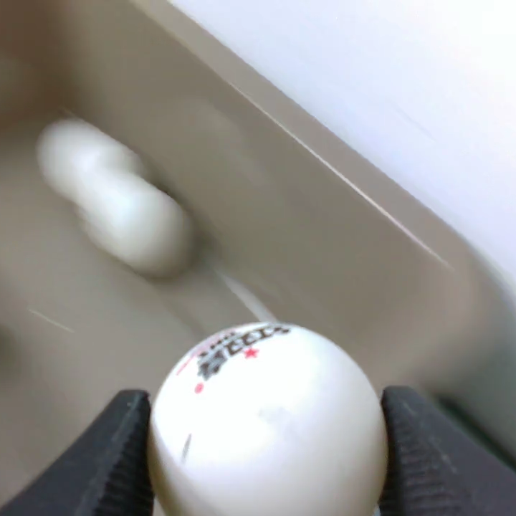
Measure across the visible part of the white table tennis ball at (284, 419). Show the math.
Actual span ≈ 3.5 cm
Edges: (151, 419), (383, 419)
Span in the image = 383 - 151 = 232 px
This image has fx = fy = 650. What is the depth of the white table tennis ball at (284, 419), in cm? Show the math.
Distance = focal length · actual span / span in the image = 650 · 3.5 / 232 = 9.8 cm
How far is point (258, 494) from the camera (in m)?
0.09
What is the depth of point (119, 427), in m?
0.10
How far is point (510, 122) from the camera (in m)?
0.17
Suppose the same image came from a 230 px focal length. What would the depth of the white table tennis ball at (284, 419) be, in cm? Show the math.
Distance = focal length · actual span / span in the image = 230 · 3.5 / 232 = 3.5 cm
